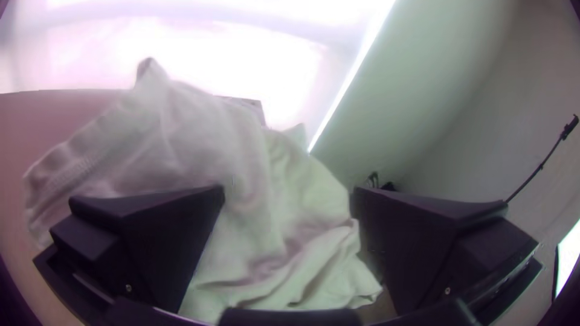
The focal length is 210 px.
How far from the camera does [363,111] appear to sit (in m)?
0.808

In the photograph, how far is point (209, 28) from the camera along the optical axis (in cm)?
45.3

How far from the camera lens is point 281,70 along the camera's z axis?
599 millimetres

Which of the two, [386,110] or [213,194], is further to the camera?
[386,110]

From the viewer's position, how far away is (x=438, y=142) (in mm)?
1186

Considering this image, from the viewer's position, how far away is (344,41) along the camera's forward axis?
568 millimetres

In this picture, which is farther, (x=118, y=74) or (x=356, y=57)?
(x=356, y=57)

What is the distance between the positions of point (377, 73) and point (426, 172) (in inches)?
38.53

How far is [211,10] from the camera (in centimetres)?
41.7

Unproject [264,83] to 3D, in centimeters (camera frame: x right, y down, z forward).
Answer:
(-8.1, -16.8, 61.7)

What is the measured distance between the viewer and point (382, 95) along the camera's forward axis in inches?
30.21

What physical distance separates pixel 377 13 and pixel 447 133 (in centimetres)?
108.1

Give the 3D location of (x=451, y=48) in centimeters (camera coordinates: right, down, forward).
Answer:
(71.5, -40.0, 64.9)

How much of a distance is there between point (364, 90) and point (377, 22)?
270 millimetres

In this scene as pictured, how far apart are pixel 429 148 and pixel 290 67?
1181 mm

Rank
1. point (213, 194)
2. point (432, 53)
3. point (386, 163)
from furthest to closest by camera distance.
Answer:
point (386, 163) > point (432, 53) > point (213, 194)

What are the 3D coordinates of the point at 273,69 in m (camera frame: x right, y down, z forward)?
(-0.049, -0.205, 0.590)

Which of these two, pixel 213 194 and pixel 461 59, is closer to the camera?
pixel 213 194

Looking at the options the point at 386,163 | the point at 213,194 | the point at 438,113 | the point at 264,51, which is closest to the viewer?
the point at 213,194

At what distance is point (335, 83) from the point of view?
2.220 ft

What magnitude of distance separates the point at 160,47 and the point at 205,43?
0.429 feet

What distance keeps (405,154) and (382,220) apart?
1.293 m

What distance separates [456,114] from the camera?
1028 mm
